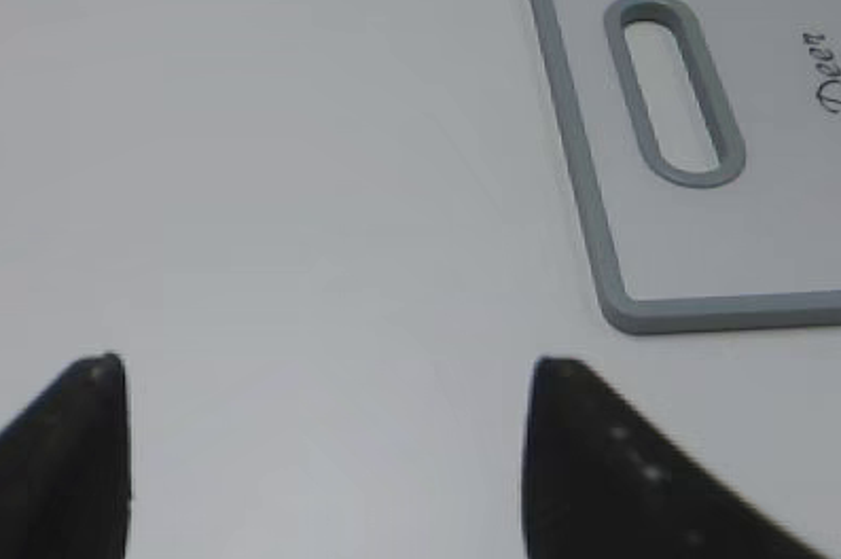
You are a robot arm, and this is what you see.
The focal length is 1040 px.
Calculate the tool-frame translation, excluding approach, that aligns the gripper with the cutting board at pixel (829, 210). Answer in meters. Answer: To line the gripper up with the cutting board at pixel (829, 210) in its own frame, it should move 0.194 meters to the right and 0.084 meters down.
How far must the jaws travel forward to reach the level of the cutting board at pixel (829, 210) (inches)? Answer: 10.3 inches forward.
